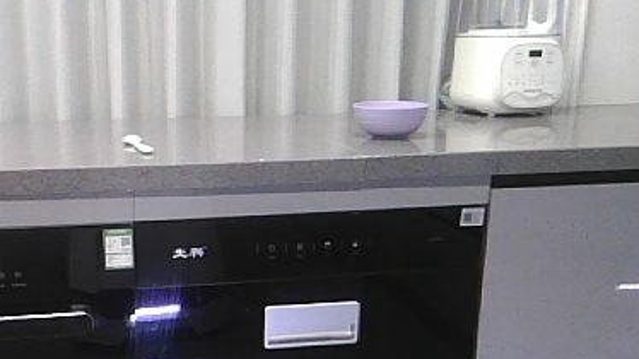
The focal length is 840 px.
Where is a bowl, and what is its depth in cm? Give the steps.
Location: (390, 115)
Endpoints: (357, 119), (424, 119)
Span in the image = 424 - 357 = 67 px
Physical span ≈ 11.3 cm
Depth = focal length · physical span / span in the image = 840 · 11.3 / 67 = 141.7 cm
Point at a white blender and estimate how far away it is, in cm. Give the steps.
Location: (506, 29)
Endpoints: (456, 24), (561, 27)
Span in the image = √((561 - 456)² + (27 - 24)²) = 105 px
Physical span ≈ 21.9 cm
Depth = focal length · physical span / span in the image = 840 · 21.9 / 105 = 175.2 cm
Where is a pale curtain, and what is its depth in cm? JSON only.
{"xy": [12, 5], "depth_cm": 179.9}
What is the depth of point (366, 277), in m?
1.39
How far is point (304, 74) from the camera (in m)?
1.92
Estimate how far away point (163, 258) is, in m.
1.32
